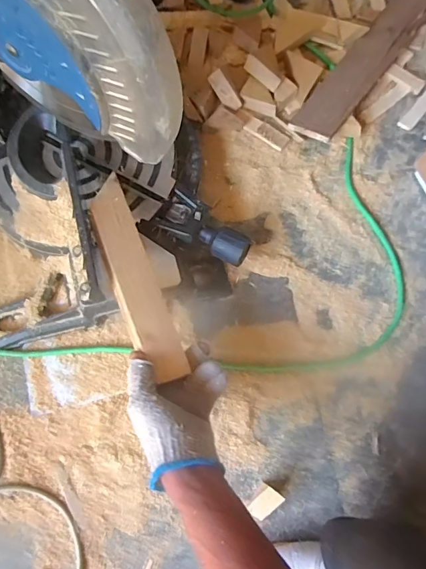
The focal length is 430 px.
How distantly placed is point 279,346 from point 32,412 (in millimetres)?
329

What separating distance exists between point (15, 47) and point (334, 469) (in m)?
0.563

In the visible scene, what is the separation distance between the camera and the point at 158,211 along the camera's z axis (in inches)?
21.86

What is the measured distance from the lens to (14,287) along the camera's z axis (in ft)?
1.897

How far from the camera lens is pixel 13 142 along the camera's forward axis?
53.8cm

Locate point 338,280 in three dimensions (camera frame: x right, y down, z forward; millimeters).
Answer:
(174, -4, 616)

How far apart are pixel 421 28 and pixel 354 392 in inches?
23.54

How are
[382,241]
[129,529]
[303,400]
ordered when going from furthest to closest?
[382,241] > [303,400] > [129,529]

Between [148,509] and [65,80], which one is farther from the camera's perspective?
[148,509]

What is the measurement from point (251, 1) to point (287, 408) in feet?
2.143

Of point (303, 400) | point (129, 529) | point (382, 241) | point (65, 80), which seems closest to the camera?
point (65, 80)

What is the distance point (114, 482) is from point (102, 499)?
0.023 meters

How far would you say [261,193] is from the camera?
649 mm

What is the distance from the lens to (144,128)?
0.389 m

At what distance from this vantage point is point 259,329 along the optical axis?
58.1cm

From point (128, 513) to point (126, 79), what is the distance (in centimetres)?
46.4

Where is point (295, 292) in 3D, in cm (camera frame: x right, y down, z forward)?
(11.2, 1.2, 60.4)

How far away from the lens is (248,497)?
0.514 m

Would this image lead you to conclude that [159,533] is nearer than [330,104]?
Yes

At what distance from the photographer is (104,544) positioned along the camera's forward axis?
49.1 cm

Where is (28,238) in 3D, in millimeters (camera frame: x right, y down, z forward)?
(-230, -56, 531)

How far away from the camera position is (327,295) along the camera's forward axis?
60.6 centimetres

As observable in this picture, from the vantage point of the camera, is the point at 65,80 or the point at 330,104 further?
the point at 330,104
